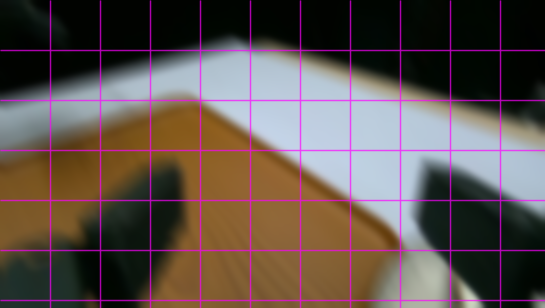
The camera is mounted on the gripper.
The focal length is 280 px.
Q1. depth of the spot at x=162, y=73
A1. ~55.8 cm

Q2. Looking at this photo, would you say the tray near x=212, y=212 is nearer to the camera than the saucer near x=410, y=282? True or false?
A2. false

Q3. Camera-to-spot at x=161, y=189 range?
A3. ~7.3 cm

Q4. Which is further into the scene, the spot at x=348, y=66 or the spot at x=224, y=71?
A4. the spot at x=348, y=66

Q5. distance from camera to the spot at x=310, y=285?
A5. ~20.0 cm

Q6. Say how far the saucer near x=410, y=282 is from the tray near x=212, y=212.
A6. ~16.8 cm

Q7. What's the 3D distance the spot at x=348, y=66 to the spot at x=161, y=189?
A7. ~159.3 cm

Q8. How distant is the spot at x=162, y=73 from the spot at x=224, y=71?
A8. ~12.5 cm

